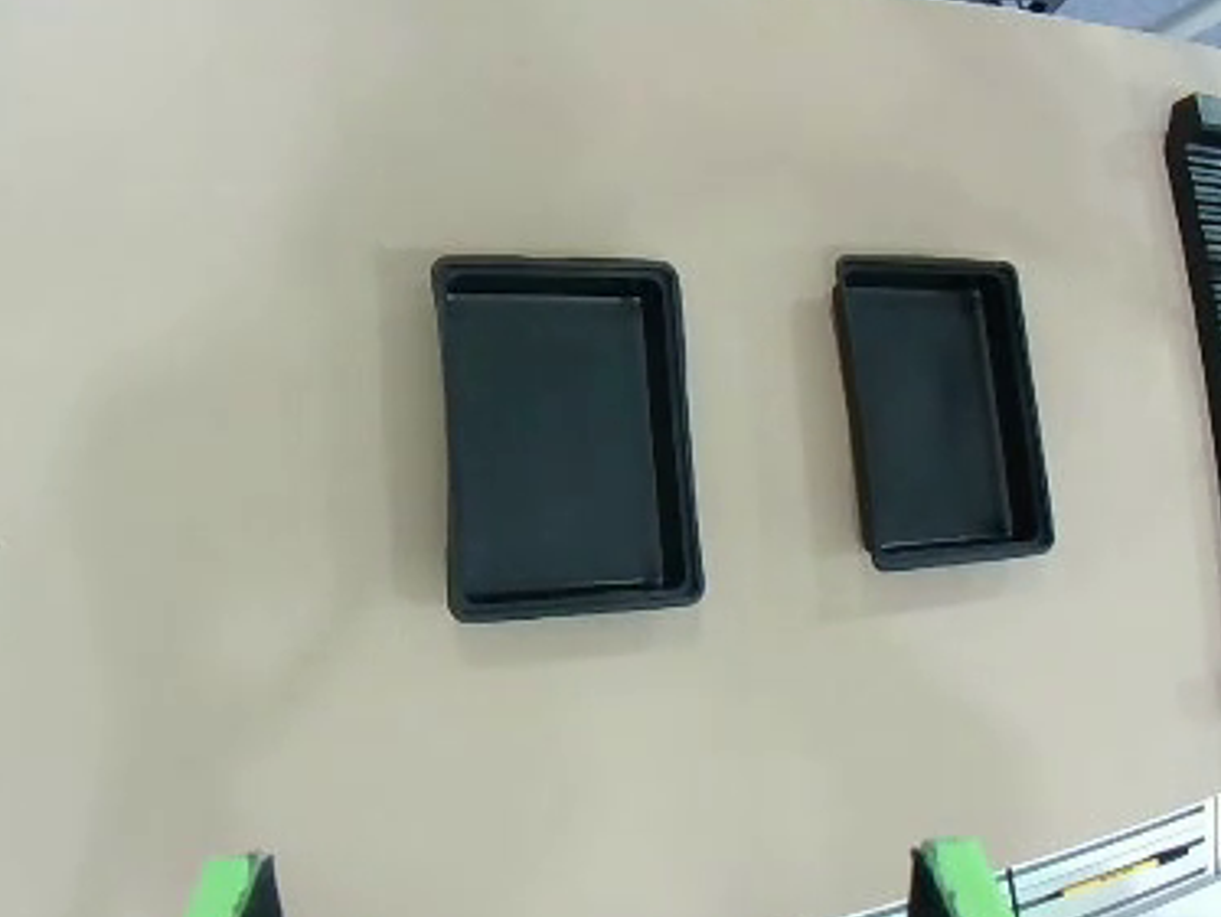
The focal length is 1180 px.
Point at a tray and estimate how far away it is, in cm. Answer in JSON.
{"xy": [563, 350], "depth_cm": 64.7}
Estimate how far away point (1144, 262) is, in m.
0.80
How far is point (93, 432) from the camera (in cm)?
56.5
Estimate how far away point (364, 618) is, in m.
0.60
